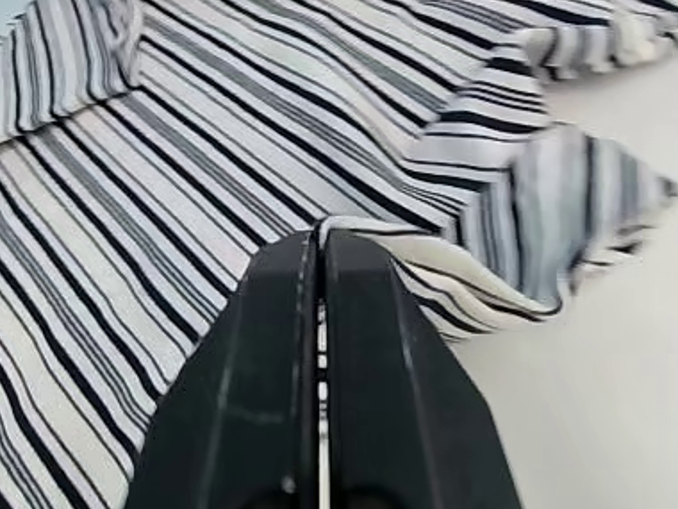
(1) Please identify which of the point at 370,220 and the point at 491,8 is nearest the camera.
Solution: That's the point at 370,220.
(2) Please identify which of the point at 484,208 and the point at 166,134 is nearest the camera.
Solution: That's the point at 484,208.
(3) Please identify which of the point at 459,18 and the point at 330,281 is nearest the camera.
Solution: That's the point at 330,281.
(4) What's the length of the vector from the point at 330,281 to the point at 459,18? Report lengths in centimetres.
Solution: They're about 17.4 cm apart.
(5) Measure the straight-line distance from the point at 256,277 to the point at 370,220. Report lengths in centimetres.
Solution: roughly 11.0 cm
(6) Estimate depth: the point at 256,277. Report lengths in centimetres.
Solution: That's 7.6 cm.
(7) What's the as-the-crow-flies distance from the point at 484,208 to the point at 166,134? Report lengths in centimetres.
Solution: 14.0 cm or so.
